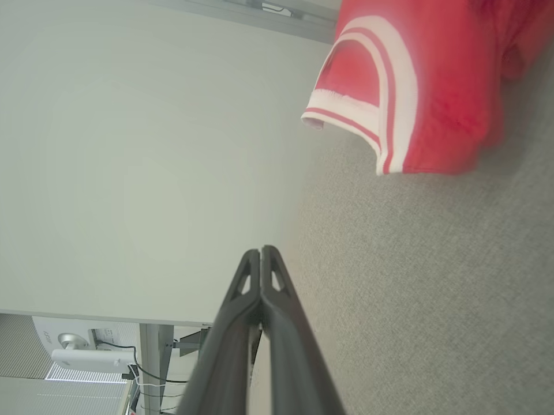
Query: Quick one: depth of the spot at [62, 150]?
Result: Roughly 70.3 cm.
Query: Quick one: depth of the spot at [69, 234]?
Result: Roughly 80.4 cm.
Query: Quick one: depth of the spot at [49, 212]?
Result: Roughly 77.0 cm.
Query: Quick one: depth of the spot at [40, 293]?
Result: Roughly 88.9 cm.
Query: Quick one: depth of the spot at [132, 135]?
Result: Roughly 71.6 cm.
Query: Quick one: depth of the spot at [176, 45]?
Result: Roughly 65.0 cm.
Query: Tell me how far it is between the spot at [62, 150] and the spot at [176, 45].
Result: Roughly 39.4 cm.
